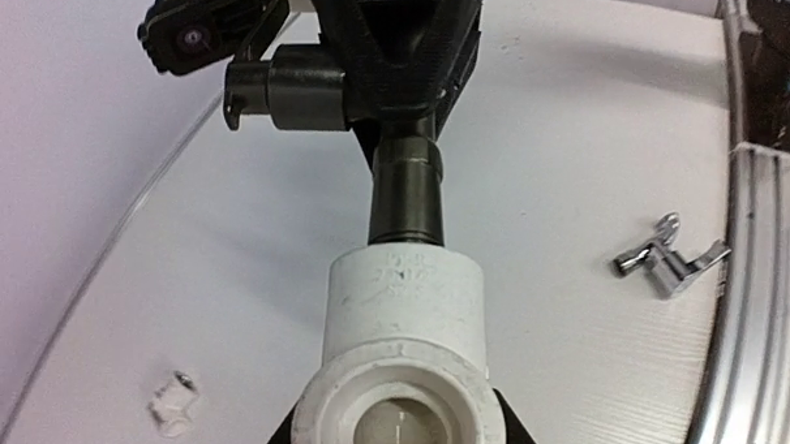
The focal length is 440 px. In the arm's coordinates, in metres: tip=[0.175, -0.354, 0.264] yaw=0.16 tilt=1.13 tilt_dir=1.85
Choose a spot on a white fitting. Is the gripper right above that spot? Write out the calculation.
White fitting: at (398, 419)
Spot straight below the gripper: (407, 405)
Gap right in the image ≈ 0.005 m, ignoring height (the point only appears left of the landing spot because of the viewpoint)
Gap up in the image ≈ -0.008 m
Image right, in the arm's axes = (cos(yaw), sin(yaw)) = (cos(0.16), sin(0.16)) = (0.987, 0.159)
Image up, in the arm's axes = (-sin(yaw), cos(yaw)) = (-0.159, 0.987)
Move = gap right × image right + gap up × image up = 0.005 × (0.987, 0.159) + (-0.008) × (-0.159, 0.987) = (0.006, -0.007) m
New position = tip + move = (0.175, -0.354) + (0.006, -0.007) = (0.181, -0.361) m
Length of the move = √(0.006² + (-0.007)²) = 0.009 m
Lined up (within 0.02 m)? 0.009 < 0.02, so yes
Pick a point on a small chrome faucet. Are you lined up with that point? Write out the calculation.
Small chrome faucet: at (670, 272)
Spot straight below the gripper: (407, 405)
Gap right in the image ≈ 0.169 m
Gap up in the image ≈ 0.124 m
Image right, in the arm's axes = (cos(yaw), sin(yaw)) = (cos(0.16), sin(0.16)) = (0.987, 0.159)
Image up, in the arm's axes = (-sin(yaw), cos(yaw)) = (-0.159, 0.987)
Move = gap right × image right + gap up × image up = 0.169 × (0.987, 0.159) + 0.124 × (-0.159, 0.987) = (0.147, 0.149) m
New position = tip + move = (0.175, -0.354) + (0.147, 0.149) = (0.322, -0.205) m
Length of the move = √(0.147² + 0.149²) = 0.209 m
Lined up (within 0.02 m)? 0.209 ≥ 0.02, so no
